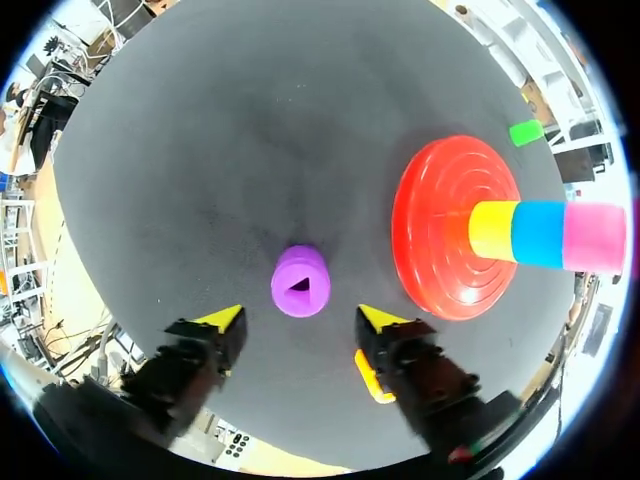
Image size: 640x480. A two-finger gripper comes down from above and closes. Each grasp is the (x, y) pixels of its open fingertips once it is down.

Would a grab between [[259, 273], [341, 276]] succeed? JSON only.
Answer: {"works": true}

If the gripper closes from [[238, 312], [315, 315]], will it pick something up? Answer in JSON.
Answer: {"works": false, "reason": "slips"}

